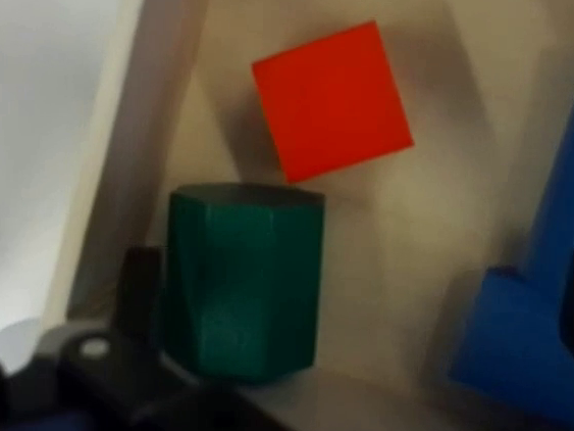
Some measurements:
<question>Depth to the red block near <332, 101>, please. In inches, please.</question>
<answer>It's 6.9 in away.</answer>
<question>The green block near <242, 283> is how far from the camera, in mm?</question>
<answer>171 mm, roughly.</answer>
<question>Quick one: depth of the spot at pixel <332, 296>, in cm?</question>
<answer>Its depth is about 21.5 cm.</answer>
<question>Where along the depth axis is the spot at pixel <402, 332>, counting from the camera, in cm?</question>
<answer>The camera is 21.5 cm from the spot at pixel <402, 332>.</answer>
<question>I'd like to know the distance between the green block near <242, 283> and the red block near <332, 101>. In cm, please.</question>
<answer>Around 4.7 cm.</answer>
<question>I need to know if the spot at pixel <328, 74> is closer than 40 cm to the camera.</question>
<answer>Yes</answer>
